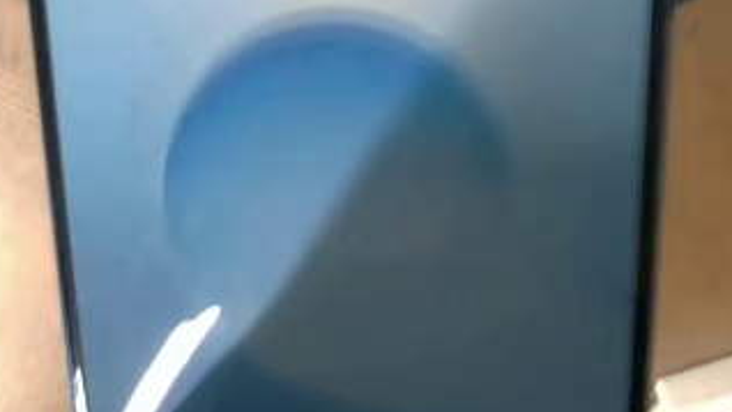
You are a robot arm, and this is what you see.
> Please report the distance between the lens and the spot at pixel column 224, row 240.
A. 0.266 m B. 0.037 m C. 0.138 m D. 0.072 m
D.
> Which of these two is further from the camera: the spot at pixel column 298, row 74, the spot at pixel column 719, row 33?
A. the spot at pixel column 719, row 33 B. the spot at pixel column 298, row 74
A.
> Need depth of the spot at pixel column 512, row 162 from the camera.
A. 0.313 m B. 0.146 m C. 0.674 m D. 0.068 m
D.
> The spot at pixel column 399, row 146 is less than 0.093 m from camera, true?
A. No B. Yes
B.
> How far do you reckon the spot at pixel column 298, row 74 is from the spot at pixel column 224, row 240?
0.017 m
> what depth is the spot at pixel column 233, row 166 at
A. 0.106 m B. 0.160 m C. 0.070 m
C.
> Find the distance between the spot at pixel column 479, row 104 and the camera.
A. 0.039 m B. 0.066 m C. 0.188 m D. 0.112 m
B.
